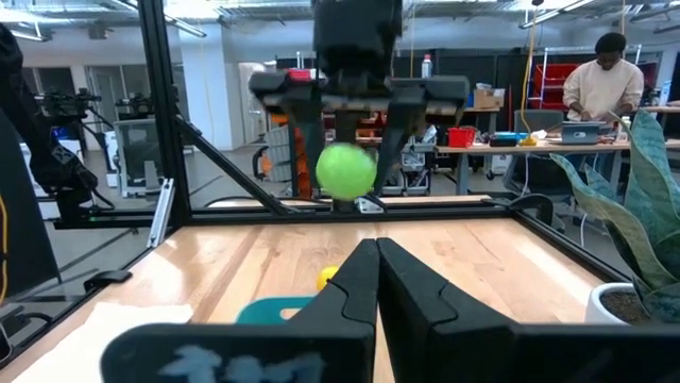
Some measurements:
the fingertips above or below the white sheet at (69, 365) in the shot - above
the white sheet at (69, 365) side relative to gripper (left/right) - left
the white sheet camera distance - 0.332 m
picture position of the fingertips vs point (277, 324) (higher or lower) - higher
